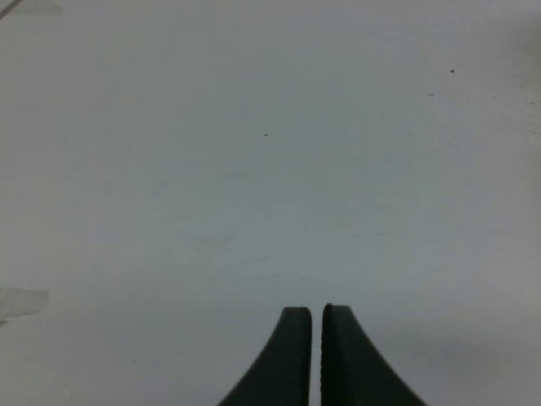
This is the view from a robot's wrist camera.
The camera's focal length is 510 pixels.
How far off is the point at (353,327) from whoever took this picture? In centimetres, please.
I'd estimate 10.2cm.
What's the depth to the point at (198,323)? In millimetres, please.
Somewhere near 253mm.
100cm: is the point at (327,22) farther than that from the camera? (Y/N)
N.
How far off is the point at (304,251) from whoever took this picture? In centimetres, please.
The camera is 28.7cm from the point at (304,251).
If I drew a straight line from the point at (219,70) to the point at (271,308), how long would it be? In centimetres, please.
Roughly 24.8cm in a straight line.
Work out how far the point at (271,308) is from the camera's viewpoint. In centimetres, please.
Roughly 25.9cm from the viewpoint.
